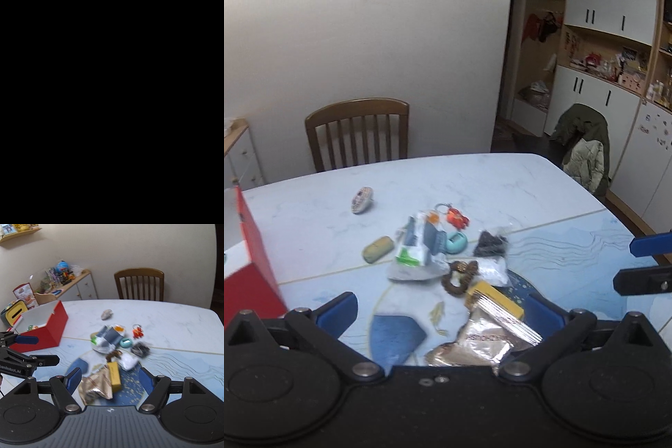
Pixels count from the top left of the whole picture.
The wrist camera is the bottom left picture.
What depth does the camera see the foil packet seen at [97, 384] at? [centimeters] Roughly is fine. 30 cm
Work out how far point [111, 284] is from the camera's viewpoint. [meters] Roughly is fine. 1.32 m
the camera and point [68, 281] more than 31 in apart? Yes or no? Yes
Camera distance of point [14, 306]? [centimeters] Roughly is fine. 68 cm
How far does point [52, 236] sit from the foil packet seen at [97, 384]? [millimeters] 1583 mm
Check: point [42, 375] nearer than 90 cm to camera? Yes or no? Yes
